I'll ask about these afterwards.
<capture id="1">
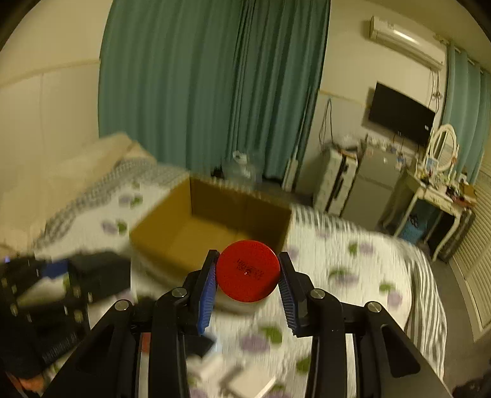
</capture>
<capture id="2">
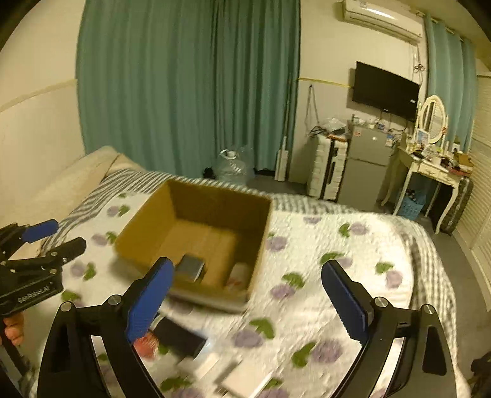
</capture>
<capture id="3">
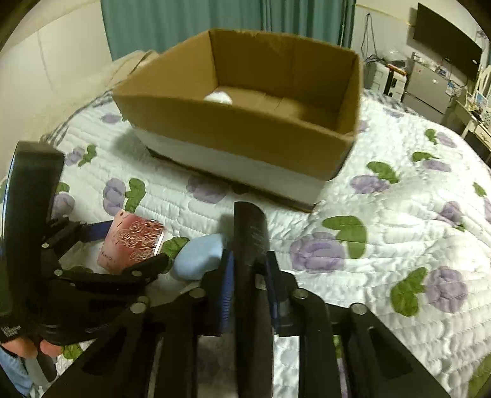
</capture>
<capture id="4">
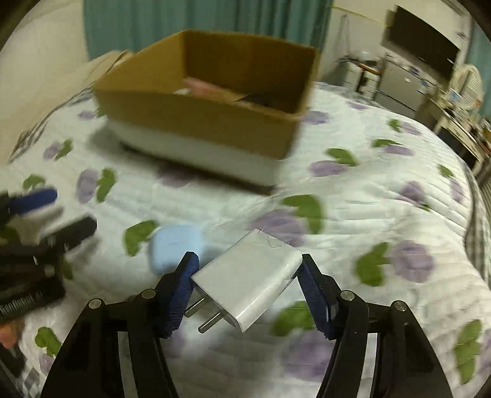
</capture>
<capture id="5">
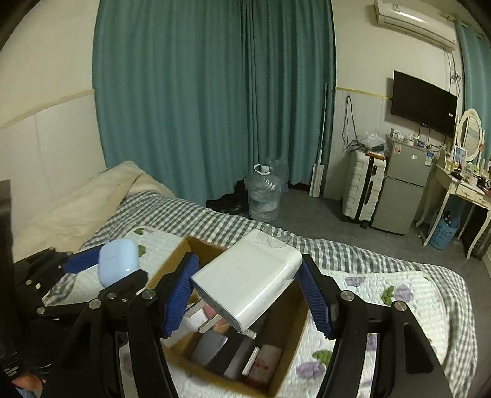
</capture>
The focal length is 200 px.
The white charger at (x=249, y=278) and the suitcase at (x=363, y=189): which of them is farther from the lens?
suitcase
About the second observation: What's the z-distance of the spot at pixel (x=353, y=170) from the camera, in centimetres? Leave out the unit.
154.9
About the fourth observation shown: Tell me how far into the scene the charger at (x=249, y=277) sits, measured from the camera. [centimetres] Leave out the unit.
9.8
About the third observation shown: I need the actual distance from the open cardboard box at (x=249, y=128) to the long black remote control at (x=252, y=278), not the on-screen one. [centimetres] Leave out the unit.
9.4
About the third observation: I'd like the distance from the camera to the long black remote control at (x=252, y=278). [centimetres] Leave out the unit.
11.1
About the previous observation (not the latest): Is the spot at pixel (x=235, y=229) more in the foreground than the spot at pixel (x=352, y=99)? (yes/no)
Yes
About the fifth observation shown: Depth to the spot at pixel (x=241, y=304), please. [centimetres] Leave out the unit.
8.3
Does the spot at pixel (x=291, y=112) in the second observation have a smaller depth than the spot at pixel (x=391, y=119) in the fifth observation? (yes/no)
No
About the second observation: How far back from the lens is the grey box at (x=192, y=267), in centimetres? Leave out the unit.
31.5
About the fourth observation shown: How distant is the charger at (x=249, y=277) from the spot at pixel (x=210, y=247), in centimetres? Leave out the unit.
6.4
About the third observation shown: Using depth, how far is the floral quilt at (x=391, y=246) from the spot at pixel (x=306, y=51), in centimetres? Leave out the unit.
25.2
